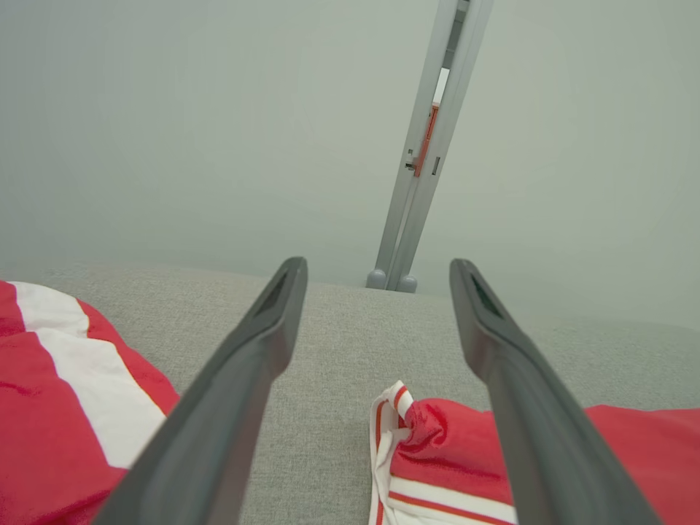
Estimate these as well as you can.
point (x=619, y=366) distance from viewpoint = 0.41 m
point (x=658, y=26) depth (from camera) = 0.58 m
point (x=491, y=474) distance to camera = 0.22 m
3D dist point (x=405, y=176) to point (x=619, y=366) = 0.46 m
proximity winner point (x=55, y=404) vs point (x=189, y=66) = Point (x=55, y=404)
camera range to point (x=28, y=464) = 0.19 m
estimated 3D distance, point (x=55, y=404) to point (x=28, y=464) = 0.04 m
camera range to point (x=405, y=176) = 0.69 m
